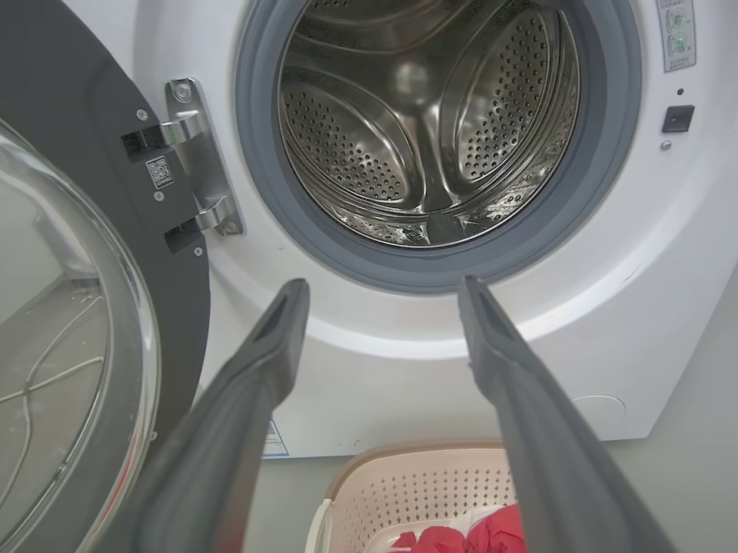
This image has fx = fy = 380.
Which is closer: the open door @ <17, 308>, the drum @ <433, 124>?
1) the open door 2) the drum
1) the open door
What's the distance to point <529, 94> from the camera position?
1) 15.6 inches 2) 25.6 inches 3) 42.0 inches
2) 25.6 inches
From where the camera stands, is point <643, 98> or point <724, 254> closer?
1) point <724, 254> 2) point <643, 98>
2) point <643, 98>
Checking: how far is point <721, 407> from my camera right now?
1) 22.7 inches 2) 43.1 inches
1) 22.7 inches
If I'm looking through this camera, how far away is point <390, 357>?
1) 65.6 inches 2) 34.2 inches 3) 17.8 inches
3) 17.8 inches
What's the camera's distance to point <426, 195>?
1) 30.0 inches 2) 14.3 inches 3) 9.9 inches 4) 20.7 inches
1) 30.0 inches
